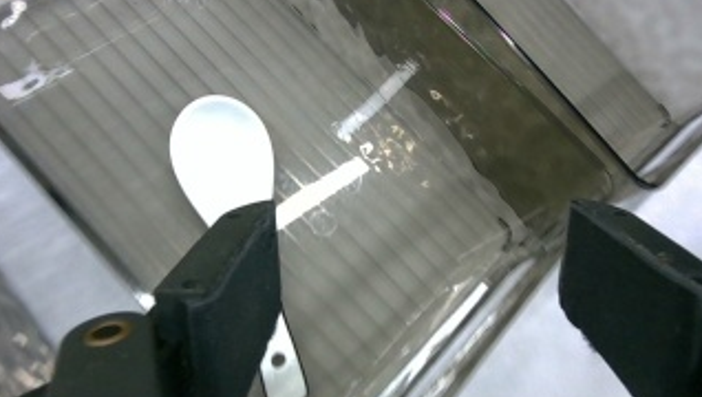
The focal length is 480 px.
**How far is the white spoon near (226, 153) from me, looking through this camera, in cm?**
21.6 centimetres.

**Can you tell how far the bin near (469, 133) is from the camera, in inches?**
9.6 inches.

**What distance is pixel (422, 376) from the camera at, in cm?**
21.9 centimetres.

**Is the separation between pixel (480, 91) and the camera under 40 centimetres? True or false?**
True.

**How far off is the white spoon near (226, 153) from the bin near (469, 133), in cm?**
12.0 centimetres.

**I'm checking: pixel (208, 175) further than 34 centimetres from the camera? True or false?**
False.

